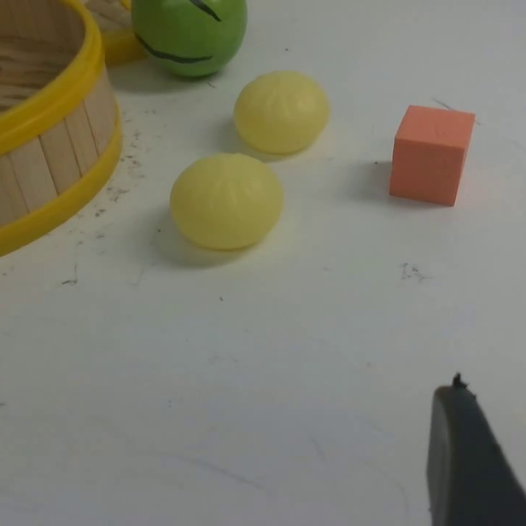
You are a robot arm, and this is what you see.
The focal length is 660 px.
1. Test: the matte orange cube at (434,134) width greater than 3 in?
No.
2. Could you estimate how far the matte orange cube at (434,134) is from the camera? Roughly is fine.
~13 in.
